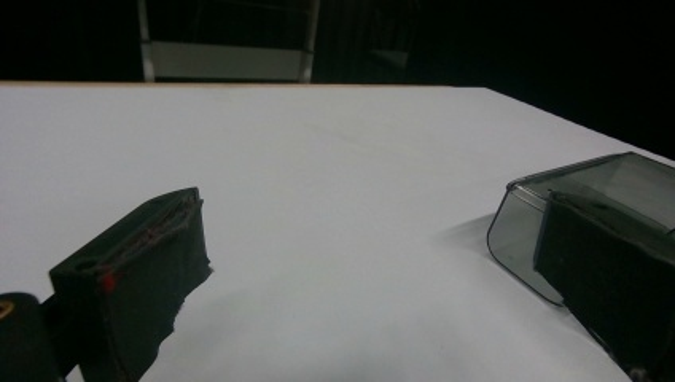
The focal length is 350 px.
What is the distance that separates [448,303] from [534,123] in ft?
1.454

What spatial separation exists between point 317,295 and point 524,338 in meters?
0.102

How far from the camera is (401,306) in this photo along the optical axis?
16.8cm

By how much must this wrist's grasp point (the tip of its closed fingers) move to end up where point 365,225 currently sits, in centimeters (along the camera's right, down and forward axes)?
(0.8, 1.5, 10.7)

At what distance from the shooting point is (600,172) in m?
0.269

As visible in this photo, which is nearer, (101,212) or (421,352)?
(421,352)

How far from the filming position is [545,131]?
0.484 m

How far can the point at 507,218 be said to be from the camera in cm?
19.8

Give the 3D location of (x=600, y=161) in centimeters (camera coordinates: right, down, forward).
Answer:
(20.6, -2.2, 26.5)

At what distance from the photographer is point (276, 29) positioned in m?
1.681

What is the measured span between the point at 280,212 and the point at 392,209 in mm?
78

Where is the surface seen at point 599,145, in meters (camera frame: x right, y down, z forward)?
(0.368, -0.063, 0.478)

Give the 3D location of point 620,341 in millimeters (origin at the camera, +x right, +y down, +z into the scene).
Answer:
(58, 31, 69)

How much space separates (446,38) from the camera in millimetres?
1309

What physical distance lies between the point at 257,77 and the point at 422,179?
1682 millimetres

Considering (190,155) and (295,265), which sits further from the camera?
(190,155)

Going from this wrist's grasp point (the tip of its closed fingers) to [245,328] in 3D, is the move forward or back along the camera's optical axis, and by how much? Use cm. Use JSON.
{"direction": "forward", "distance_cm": 3.0}

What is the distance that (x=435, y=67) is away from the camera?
137.4cm

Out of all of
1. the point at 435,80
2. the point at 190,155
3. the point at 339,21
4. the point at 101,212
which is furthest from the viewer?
the point at 339,21

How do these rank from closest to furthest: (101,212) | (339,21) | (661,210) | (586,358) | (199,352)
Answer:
(199,352)
(586,358)
(101,212)
(661,210)
(339,21)

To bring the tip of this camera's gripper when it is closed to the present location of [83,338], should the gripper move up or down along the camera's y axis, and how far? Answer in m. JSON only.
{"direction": "down", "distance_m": 0.018}

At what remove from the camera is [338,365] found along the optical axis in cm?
13.7

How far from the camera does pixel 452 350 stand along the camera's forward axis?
0.498ft

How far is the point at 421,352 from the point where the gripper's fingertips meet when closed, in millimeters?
77

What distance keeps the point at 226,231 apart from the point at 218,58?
170.4 centimetres

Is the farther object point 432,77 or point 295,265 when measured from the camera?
point 432,77

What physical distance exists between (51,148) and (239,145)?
4.81 inches
